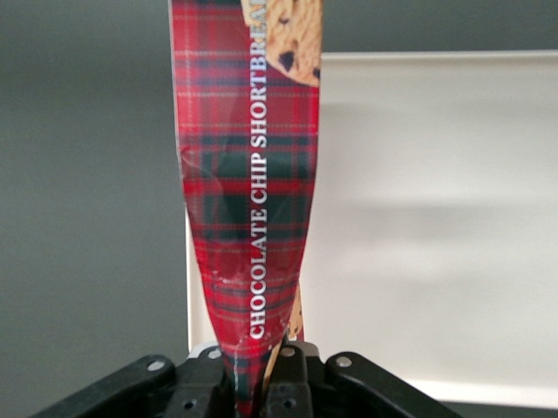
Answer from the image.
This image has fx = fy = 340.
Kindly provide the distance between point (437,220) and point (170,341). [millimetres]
257 millimeters
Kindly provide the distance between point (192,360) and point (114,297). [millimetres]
231 millimeters
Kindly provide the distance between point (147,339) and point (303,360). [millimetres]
245 millimeters
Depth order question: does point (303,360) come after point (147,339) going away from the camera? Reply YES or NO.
NO
